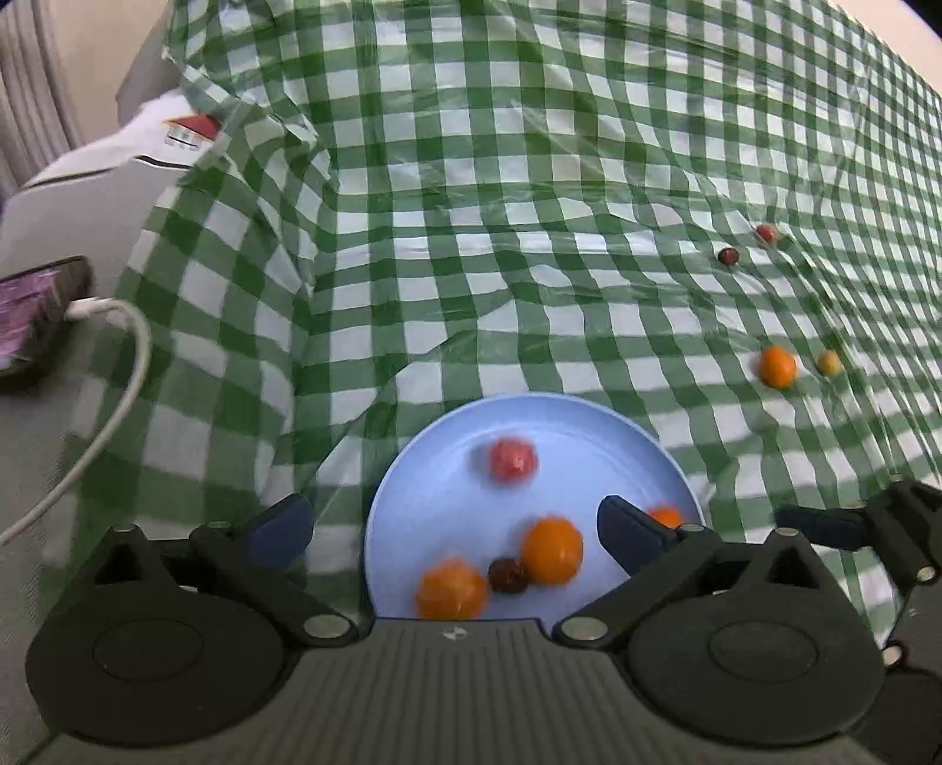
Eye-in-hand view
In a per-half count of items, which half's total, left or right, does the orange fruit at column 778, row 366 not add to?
left

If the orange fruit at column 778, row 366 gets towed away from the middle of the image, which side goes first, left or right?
right

